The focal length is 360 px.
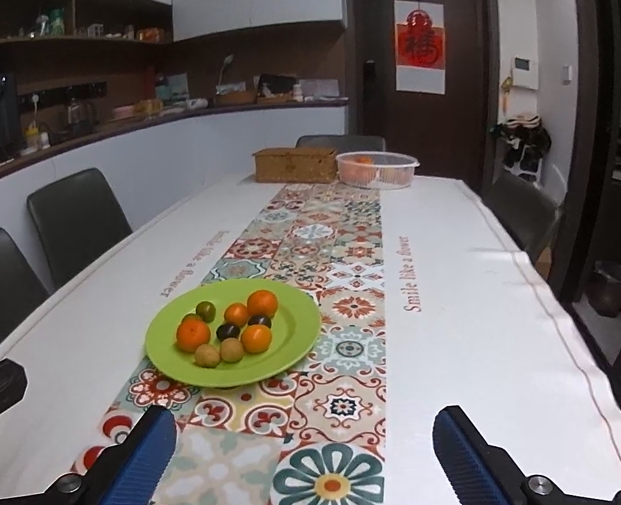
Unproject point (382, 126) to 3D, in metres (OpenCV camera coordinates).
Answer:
(0.495, -0.886, 2.391)

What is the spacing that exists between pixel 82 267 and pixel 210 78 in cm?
169.9

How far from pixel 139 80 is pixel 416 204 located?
82.00 inches

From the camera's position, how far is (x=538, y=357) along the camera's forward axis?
0.381 m

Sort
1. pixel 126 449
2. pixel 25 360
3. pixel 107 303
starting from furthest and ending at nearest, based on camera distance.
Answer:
pixel 107 303 → pixel 25 360 → pixel 126 449

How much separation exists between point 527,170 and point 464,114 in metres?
0.617

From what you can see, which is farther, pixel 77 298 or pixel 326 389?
pixel 77 298

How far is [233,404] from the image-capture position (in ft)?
1.109

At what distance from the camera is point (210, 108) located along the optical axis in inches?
87.05

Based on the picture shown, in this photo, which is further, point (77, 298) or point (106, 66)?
point (106, 66)

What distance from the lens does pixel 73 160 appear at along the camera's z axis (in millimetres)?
1131

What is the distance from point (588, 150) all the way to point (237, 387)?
199.5 centimetres

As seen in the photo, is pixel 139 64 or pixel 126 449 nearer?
pixel 126 449

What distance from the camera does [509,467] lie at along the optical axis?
0.228ft

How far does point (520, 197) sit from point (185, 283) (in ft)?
2.491

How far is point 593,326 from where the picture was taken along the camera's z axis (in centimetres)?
157.3

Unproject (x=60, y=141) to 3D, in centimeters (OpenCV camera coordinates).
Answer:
(-113.8, -56.0, 133.9)

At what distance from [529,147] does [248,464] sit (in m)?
2.194

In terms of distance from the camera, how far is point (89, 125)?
1.518 meters

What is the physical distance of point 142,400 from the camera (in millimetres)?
339

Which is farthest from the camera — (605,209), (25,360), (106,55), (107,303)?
(106,55)

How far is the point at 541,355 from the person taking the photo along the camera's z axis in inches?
15.16

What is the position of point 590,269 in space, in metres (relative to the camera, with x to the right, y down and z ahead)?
(1.624, 0.030, 1.653)
